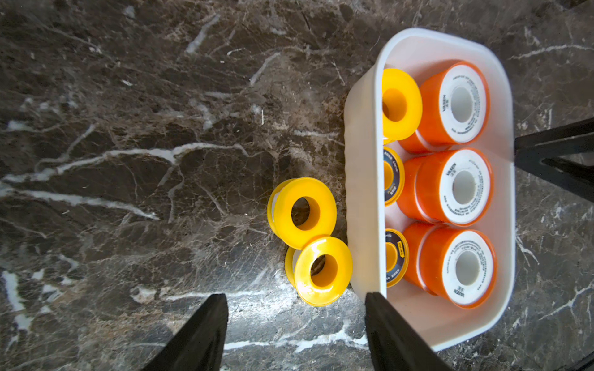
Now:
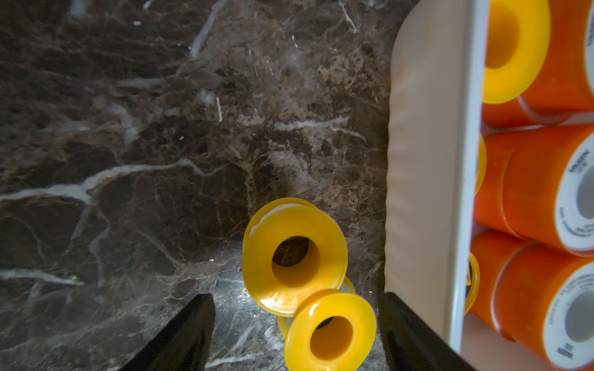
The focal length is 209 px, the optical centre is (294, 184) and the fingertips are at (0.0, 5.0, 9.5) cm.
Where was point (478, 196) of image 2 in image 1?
[403, 196]
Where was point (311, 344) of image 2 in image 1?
[311, 273]
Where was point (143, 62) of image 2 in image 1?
[222, 83]
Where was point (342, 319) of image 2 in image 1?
[330, 258]
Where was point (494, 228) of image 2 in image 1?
[416, 218]
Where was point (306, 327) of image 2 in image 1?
[309, 258]
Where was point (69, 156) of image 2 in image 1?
[167, 132]
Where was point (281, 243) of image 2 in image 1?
[297, 200]
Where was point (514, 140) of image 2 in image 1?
[420, 161]
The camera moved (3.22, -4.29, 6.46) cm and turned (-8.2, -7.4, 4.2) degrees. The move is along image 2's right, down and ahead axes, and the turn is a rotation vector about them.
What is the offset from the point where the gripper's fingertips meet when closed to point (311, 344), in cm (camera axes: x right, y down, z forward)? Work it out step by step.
In image 1: (311, 273)
Lens distortion: small
Without the rotation = (311, 273) rotated by (8.2, 7.4, -4.2) degrees = (342, 238)
Disparity in y = 238 − 344 = -106 px
Pixels from centre = 238 − 184 = 54 px
Depth = (focal length × move down − pixels from centre × move ahead) ÷ disparity = (209 × (-4.29) − 54 × 6.46) ÷ (-106) = (-896.61 − 348.84) ÷ (-106) = -1245.45 ÷ (-106) = 11.7 cm
Right of the camera ≈ 1.0 cm
Down from the camera ≈ 8.4 cm
Offset = (right, down, depth) − fingertips = (1.0, 8.4, 11.7) − (0.0, 5.0, 9.5) = (1.0, 3.4, 2.2) cm
If I closed now, would that point be between the fingertips? no
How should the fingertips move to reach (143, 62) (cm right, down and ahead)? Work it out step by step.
In image 1: (222, 83)
Lens distortion: small
Without the rotation = (222, 83) rotated by (8.2, 7.4, -4.2) degrees = (238, 53)
Disparity in x = 238 − 143 = 95 px
Pixels from centre = 238 − 294 = -56 px
Depth = (focal length × move right − pixels from centre × move ahead) ÷ disparity = (209 × 3.22 − (-56) × 6.46) ÷ 95 = (672.98 − (-361.76)) ÷ 95 = 1034.74 ÷ 95 = 10.9 cm
Right of the camera ≈ -7.9 cm
Down from the camera ≈ -6.0 cm
Offset = (right, down, depth) − fingertips = (-7.9, -6.0, 10.9) − (0.0, 5.0, 9.5) = (-7.9, -11.0, 1.4) cm
If I closed now, would that point be between the fingertips? no
